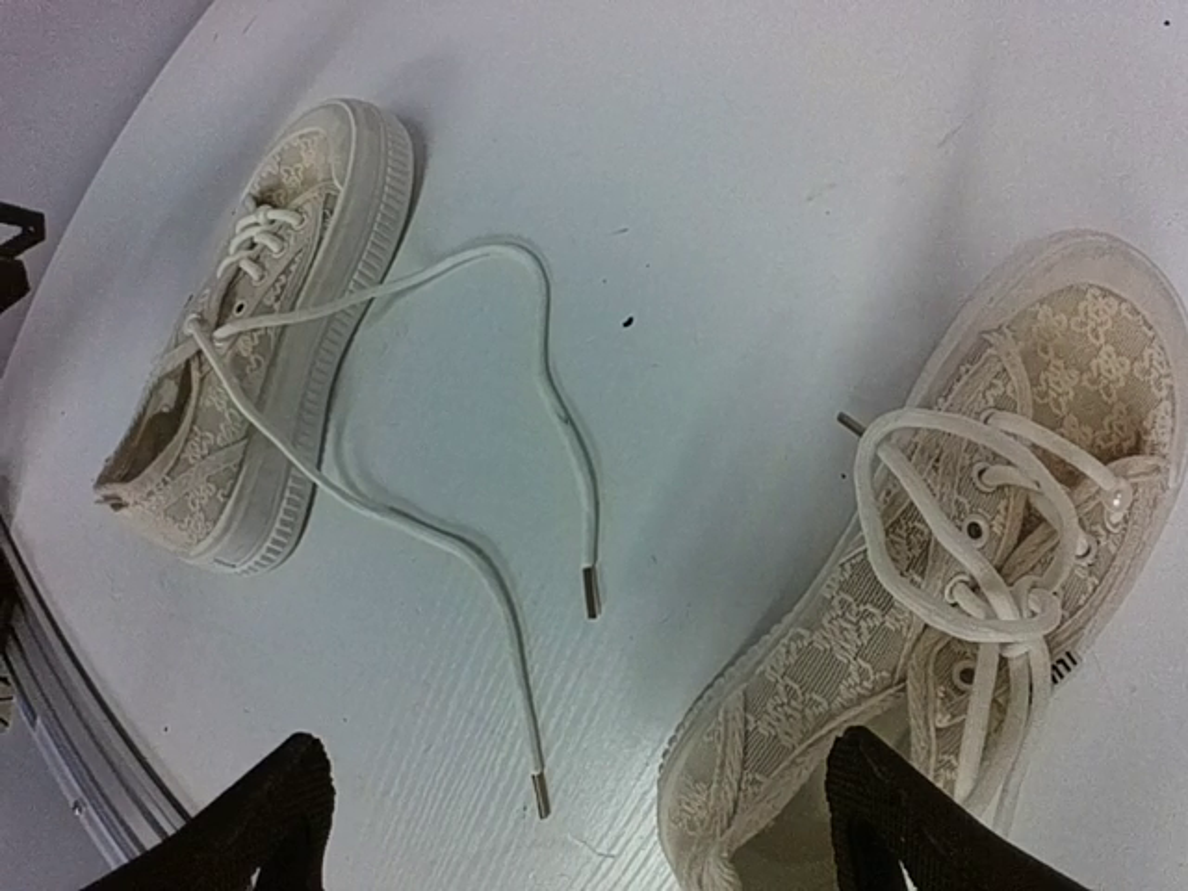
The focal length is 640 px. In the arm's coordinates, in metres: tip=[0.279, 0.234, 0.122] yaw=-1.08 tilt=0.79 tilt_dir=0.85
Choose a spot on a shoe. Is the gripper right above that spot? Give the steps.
Shoe: pixel (1016, 492)
Going straight down, the gripper lands at: (704, 687)
Error right in the picture ≈ 0.095 m
Error up in the picture ≈ 0.050 m
Picture right, in the arm's axes = (cos(yaw), sin(yaw)) = (cos(-1.08), sin(-1.08)) = (0.471, -0.882)
Picture up, in the arm's axes = (-sin(yaw), cos(yaw)) = (0.882, 0.471)
Move = error right · picture right + error up · picture up = 0.095 · (0.471, -0.882) + 0.050 · (0.882, 0.471) = (0.089, -0.060) m
New position = tip + move = (0.279, 0.234) + (0.089, -0.060) = (0.368, 0.174) m
Length of the move = √(0.089² + (-0.060)²) = 0.107 m
Lined up (within 0.02 m)? 0.107 ≥ 0.02, so no
